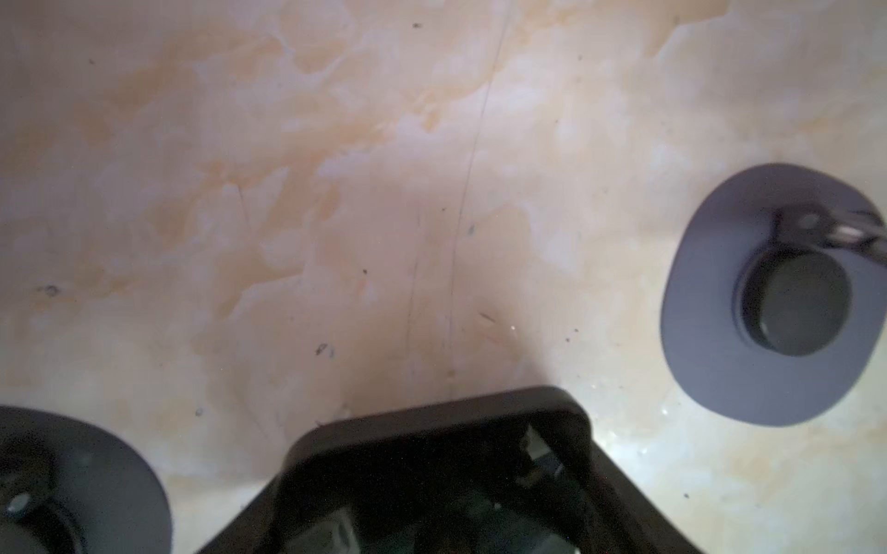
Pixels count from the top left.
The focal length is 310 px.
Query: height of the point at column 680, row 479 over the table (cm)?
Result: 0.0
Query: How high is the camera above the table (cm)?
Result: 9.7
